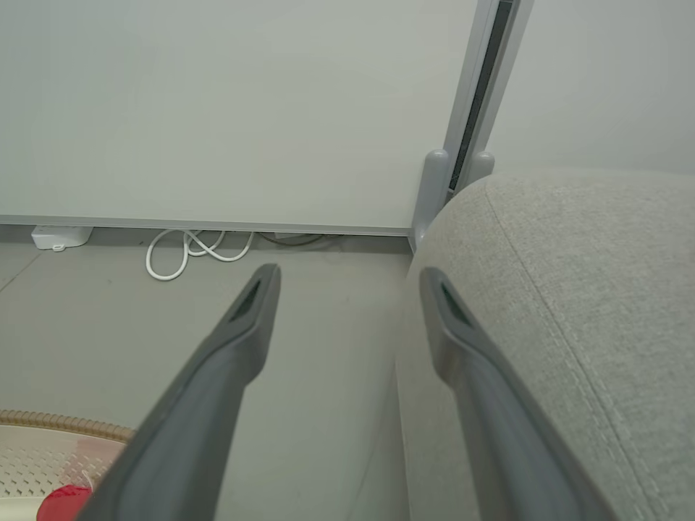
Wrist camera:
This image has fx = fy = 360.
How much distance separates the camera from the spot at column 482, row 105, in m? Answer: About 0.545 meters.
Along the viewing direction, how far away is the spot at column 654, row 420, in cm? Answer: About 13.0 centimeters.
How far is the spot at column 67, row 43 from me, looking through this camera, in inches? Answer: About 18.4 inches.
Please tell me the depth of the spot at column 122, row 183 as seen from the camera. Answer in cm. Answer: About 60.7 centimeters.
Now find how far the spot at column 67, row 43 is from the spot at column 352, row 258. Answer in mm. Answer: About 557 millimeters.
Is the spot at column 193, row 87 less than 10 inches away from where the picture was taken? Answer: Nope.
